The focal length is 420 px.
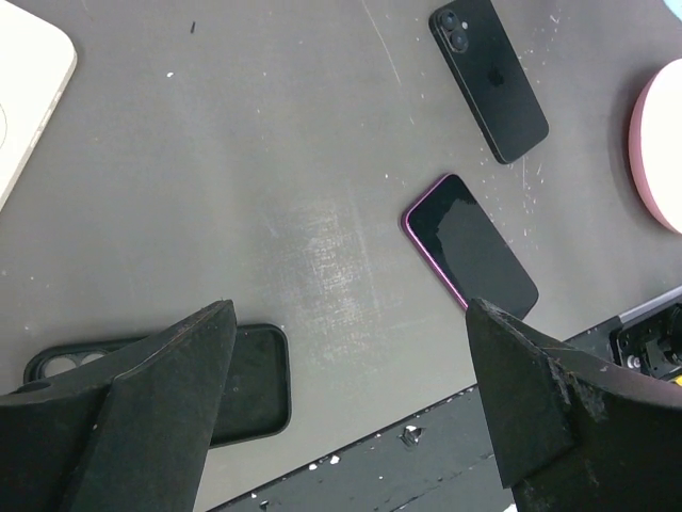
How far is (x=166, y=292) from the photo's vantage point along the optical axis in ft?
0.875

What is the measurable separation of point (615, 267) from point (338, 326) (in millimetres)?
321

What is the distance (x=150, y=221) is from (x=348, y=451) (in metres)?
0.217

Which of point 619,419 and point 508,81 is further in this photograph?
point 508,81

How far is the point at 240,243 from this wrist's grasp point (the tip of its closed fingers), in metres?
0.158

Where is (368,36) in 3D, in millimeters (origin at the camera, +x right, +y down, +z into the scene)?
(17, -174, 328)

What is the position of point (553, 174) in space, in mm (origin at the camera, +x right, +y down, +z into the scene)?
(203, -81, 405)

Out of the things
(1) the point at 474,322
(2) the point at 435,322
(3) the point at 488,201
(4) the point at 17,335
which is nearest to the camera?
(1) the point at 474,322

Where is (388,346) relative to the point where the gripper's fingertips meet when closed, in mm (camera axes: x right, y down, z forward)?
(32, 51, 180)

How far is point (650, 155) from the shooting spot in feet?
1.500

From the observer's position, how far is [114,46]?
258mm

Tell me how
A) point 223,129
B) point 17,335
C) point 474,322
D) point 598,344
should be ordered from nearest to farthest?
point 474,322
point 17,335
point 223,129
point 598,344

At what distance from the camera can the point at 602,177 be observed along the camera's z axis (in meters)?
0.433

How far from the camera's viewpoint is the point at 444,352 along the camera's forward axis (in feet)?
1.149

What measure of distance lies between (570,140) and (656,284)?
201mm

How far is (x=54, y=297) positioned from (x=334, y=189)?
0.631 feet

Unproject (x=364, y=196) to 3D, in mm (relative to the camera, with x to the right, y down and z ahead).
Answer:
(14, -46, 324)

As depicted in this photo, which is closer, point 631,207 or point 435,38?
point 435,38

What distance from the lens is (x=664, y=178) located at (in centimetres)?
46.5

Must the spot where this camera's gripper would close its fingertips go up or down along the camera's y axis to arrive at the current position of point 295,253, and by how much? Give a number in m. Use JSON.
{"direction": "up", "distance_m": 0.022}

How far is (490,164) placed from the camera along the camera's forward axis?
1.227ft

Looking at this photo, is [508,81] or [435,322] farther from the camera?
[508,81]

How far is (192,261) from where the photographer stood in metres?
0.273

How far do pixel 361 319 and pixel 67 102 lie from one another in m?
0.239

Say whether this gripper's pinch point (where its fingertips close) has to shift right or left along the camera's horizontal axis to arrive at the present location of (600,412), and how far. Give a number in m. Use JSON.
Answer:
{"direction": "right", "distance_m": 0.041}

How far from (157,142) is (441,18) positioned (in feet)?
0.826

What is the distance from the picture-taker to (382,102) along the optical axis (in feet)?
1.089
